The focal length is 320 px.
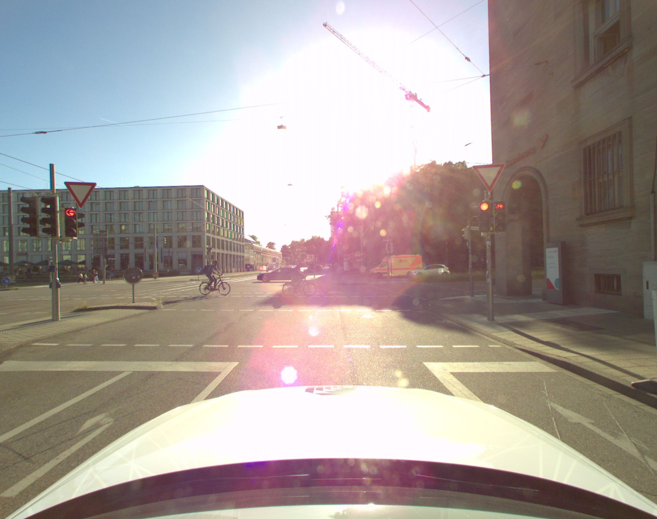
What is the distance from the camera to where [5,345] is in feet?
20.6

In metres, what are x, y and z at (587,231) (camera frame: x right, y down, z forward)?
(7.48, -0.80, 9.29)

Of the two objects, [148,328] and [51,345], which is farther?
[148,328]

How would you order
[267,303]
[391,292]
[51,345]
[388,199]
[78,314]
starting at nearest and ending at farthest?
[51,345] → [78,314] → [267,303] → [391,292] → [388,199]

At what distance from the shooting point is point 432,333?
24.1 ft

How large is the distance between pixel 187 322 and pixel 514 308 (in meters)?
9.74

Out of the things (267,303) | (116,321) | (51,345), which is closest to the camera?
(51,345)

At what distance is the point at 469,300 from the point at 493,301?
110 centimetres

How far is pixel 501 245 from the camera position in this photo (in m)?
14.0

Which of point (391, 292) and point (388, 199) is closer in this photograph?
point (391, 292)

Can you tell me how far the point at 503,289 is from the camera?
1389 cm

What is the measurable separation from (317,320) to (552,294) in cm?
759

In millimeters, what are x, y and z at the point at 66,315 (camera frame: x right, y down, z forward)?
(-8580, 1813, 10381)

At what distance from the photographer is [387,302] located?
13.5m

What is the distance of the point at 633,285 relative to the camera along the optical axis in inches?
312

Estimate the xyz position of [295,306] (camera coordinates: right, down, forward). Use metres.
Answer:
(-1.30, 1.82, 12.38)

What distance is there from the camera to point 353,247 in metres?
45.9

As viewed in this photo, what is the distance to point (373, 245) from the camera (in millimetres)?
45042

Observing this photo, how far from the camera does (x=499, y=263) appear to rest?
559 inches

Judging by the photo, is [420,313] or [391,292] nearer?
[420,313]

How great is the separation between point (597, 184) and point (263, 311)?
1064cm

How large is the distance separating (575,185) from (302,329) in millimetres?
9185

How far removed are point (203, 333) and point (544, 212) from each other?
11.5 metres
